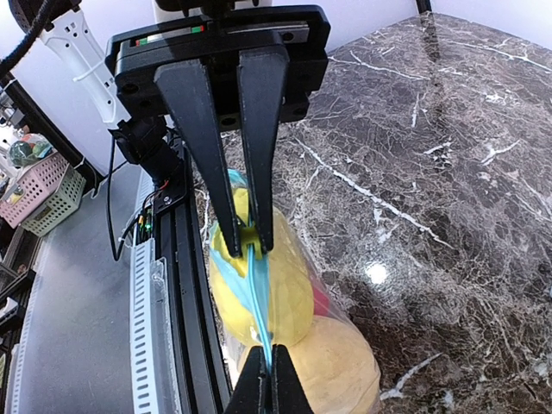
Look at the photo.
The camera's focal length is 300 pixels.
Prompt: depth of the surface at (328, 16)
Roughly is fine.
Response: That's 0.59m.

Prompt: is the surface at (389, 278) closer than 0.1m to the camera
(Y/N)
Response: N.

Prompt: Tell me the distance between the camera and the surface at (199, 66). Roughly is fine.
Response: 0.10m, roughly.

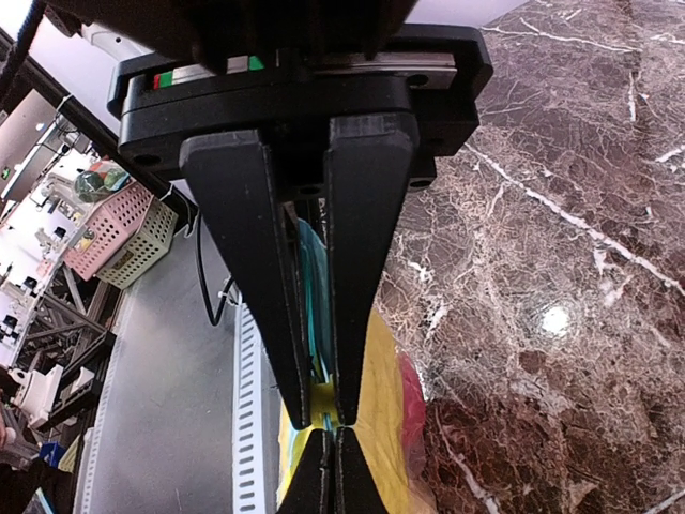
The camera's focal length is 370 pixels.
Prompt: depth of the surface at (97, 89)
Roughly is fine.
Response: That's 0.52m.

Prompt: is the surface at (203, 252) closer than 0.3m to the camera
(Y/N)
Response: N.

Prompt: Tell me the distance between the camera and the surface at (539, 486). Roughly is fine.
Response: 0.15m, roughly.

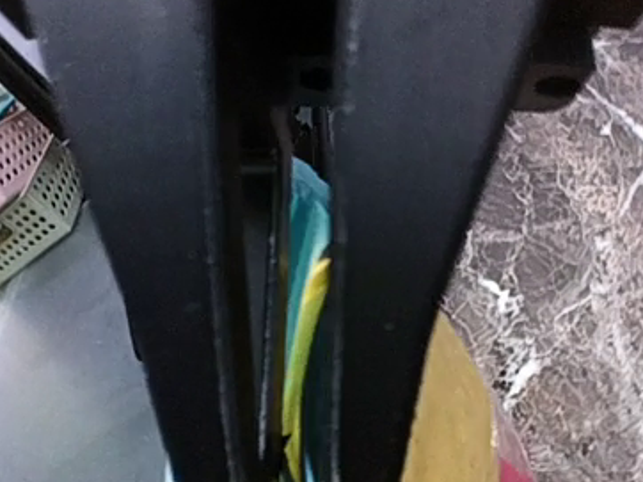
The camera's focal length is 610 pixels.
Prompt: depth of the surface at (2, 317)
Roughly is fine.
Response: That's 0.68m.

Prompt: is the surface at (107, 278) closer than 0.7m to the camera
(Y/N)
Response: Y.

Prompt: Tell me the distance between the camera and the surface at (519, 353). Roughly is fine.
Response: 0.25m, roughly.

